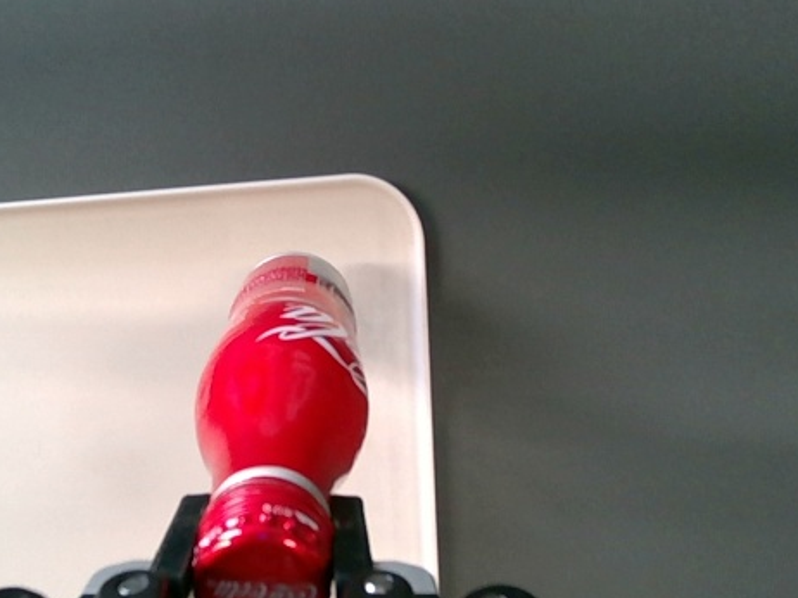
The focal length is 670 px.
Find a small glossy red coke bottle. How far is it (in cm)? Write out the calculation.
Location: (284, 408)
Edges: (201, 446), (358, 450)
Apparent span = sqrt((358 - 201)^2 + (450 - 446)^2) = 157 px
Real span ≈ 3.8 cm
Distance from the camera = focal length * real span / apparent span = 670 * 3.8 / 157 = 16.2 cm
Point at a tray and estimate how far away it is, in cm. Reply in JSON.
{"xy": [7, 355], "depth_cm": 37.9}
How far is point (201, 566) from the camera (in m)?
0.120
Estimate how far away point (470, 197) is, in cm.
32.5
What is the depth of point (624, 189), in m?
0.312
